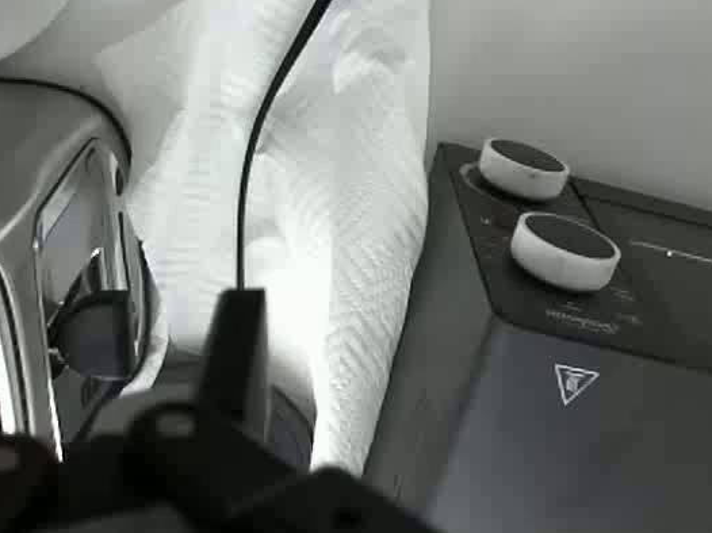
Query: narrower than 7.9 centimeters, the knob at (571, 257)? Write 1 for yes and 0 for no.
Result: 1
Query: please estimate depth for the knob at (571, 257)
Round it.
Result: Approximately 38 centimeters.
